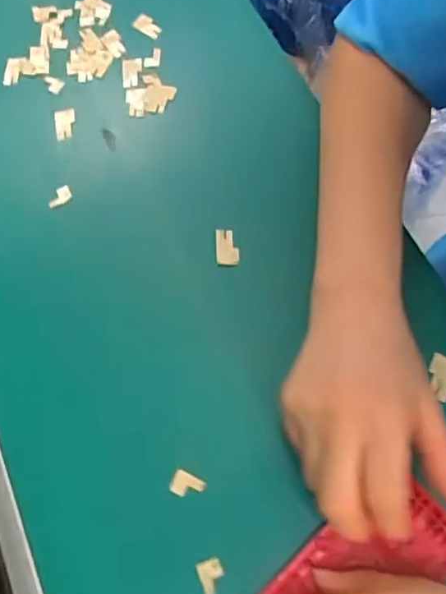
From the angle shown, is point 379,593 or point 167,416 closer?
point 379,593

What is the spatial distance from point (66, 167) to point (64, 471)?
225 mm

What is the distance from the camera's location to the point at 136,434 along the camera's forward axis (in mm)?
472

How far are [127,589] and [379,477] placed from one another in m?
0.214

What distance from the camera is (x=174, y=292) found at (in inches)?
19.53

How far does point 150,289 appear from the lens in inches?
19.38

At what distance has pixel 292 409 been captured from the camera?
0.332 m

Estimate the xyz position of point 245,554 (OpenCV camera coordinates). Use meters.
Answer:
(0.016, 0.178, 0.443)

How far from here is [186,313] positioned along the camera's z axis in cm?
49.8

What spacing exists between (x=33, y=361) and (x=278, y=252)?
20.9 cm

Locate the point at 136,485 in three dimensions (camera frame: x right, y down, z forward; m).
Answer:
(-0.062, 0.135, 0.456)

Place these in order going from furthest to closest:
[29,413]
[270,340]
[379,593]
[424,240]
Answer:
[424,240]
[270,340]
[29,413]
[379,593]

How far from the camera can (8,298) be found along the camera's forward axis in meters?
0.462

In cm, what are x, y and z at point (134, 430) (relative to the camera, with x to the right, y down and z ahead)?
(-6.7, 10.0, 47.2)

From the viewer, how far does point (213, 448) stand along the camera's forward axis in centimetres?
47.6

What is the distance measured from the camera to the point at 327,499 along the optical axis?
306mm

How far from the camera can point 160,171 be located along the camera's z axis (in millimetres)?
478

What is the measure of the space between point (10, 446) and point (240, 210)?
0.246 metres

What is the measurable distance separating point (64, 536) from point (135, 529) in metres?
0.048

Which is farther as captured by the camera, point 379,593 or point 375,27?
point 375,27

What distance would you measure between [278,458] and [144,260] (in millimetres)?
186

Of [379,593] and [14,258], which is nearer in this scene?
[379,593]

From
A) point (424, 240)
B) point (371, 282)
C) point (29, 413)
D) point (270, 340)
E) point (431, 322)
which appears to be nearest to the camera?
point (371, 282)
